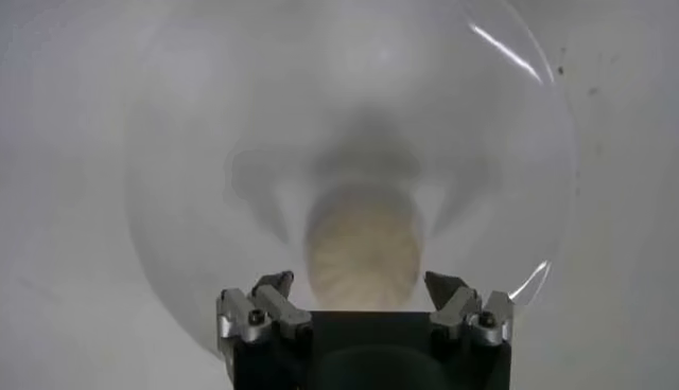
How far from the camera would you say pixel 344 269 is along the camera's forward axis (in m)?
0.259

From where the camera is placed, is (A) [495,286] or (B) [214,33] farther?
(A) [495,286]

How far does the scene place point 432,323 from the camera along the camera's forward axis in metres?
0.151

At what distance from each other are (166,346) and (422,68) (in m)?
0.282

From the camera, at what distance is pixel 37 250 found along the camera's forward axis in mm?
250

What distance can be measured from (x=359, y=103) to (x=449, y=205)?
104mm

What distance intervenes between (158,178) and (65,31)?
12.8 centimetres

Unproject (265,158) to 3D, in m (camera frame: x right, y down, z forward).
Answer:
(-0.057, -0.028, 0.257)

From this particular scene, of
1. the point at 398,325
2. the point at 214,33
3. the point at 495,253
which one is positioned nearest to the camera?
the point at 398,325

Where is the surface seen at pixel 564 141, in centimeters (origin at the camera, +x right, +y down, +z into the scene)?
(17.5, -4.3, 27.2)

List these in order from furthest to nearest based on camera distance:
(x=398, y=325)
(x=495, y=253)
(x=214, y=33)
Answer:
(x=495, y=253) → (x=214, y=33) → (x=398, y=325)

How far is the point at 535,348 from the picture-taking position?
274 millimetres

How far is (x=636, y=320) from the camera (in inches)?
11.00

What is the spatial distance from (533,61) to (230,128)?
0.774 ft

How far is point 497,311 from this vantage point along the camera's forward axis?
157 millimetres

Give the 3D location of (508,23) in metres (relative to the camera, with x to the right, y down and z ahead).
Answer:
(0.126, -0.132, 0.263)

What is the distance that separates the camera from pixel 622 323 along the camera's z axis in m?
0.279

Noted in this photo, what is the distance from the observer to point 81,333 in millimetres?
252

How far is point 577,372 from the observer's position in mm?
277

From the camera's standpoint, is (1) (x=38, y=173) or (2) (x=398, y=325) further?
(1) (x=38, y=173)

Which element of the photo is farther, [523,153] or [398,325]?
[523,153]

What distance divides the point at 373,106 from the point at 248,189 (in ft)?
0.367

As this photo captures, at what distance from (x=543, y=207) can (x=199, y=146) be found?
10.32 inches
